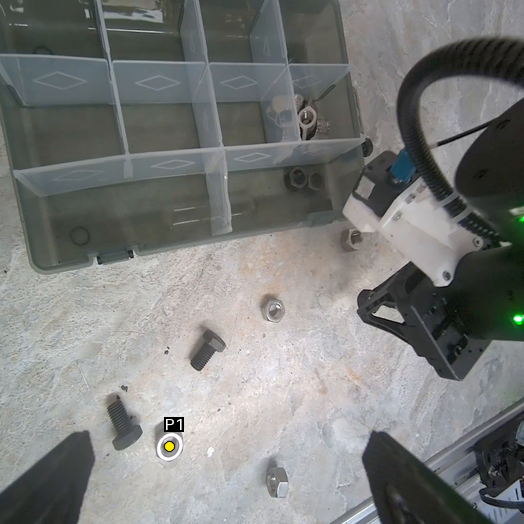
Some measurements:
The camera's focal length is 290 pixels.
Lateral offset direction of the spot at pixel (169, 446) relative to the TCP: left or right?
left

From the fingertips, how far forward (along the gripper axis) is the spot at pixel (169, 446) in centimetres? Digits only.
11.9

